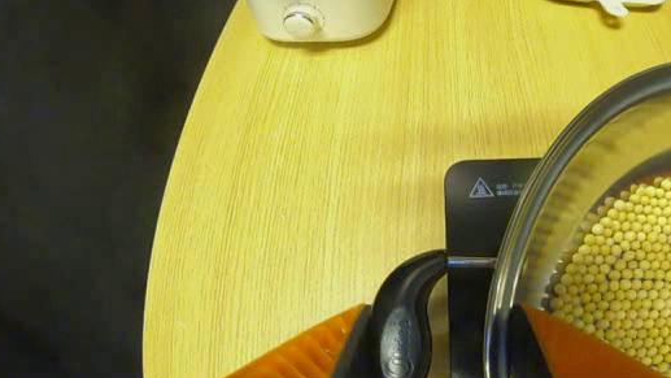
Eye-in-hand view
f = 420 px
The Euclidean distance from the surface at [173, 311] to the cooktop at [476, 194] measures 24 cm.
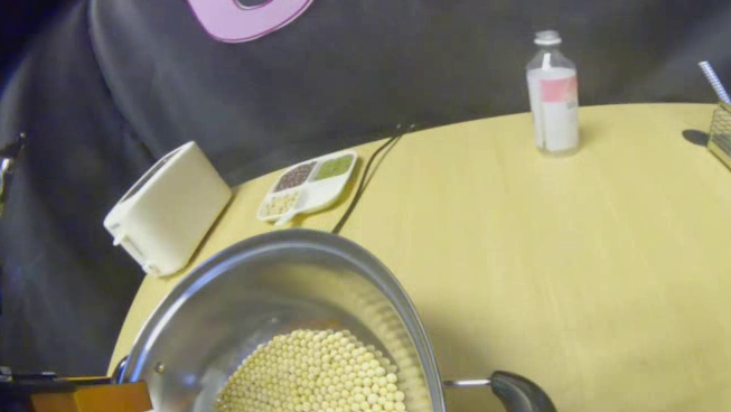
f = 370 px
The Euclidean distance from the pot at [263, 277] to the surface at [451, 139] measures 44 cm.
